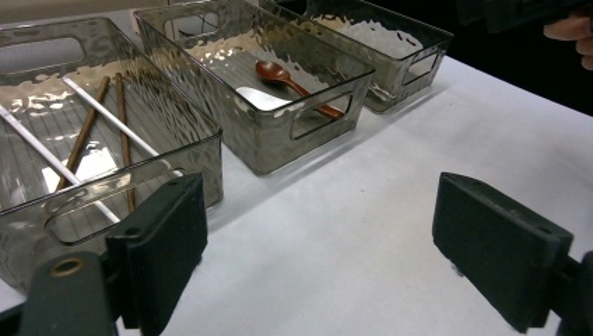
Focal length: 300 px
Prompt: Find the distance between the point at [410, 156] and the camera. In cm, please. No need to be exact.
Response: 35 cm, roughly.

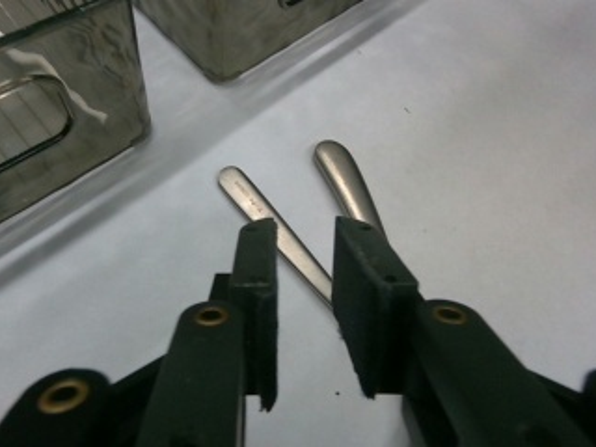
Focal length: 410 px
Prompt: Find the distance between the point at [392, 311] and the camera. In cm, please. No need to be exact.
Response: 8 cm, roughly.

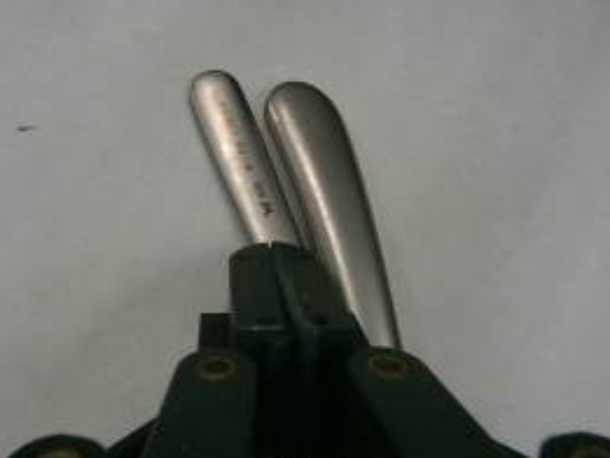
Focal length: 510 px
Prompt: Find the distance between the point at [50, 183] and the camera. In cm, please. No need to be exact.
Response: 11 cm, roughly.

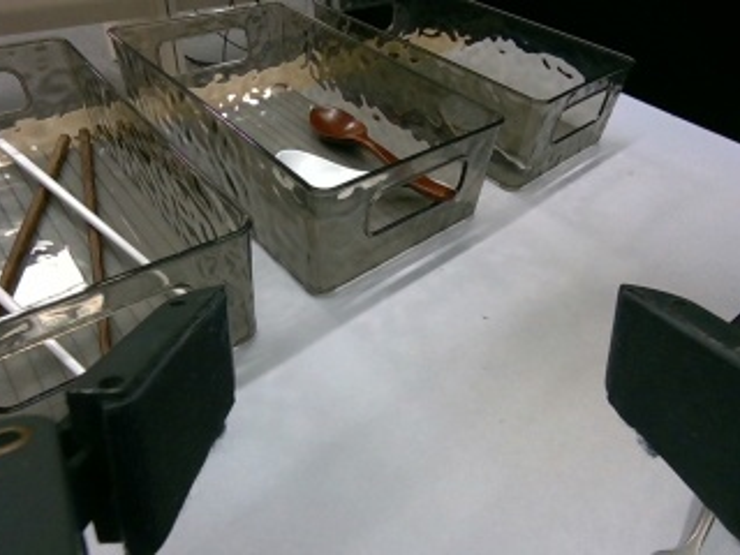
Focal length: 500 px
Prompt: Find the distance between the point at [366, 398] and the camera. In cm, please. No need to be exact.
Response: 25 cm, roughly.

